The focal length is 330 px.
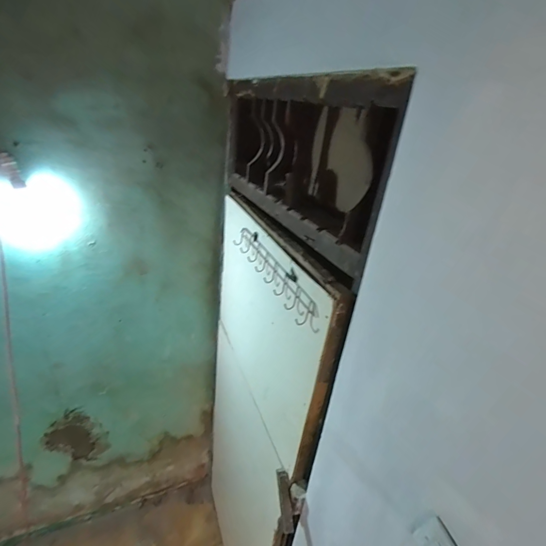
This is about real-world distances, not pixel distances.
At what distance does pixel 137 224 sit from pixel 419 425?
110.0 cm

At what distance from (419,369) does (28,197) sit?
1.152m

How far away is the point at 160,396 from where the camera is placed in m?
1.555

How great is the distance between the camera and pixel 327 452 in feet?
2.439

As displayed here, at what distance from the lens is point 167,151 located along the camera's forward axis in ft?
4.013

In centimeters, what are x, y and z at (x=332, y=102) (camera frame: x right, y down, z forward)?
(12.4, -35.3, 69.0)

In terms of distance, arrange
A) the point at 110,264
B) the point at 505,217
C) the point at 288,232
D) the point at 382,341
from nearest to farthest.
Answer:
1. the point at 505,217
2. the point at 382,341
3. the point at 288,232
4. the point at 110,264

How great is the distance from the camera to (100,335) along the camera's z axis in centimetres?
131.9

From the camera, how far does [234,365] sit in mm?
1637

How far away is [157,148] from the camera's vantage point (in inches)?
46.83

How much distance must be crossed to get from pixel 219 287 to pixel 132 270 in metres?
0.348

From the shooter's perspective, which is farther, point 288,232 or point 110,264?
point 110,264

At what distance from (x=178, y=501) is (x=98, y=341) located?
1105 mm

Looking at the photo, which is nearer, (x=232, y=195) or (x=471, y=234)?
(x=471, y=234)

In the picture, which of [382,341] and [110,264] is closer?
[382,341]

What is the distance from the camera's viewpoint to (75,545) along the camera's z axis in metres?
1.592

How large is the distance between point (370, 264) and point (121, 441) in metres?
1.546

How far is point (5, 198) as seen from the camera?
3.223 ft

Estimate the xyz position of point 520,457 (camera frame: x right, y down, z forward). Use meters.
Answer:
(0.324, 0.241, 0.437)

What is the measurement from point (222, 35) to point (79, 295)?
1.027 meters

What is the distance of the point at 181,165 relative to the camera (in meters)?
1.261

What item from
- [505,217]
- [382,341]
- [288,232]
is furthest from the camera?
[288,232]

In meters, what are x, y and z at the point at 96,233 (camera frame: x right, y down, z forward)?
(-0.608, -0.136, 1.151)
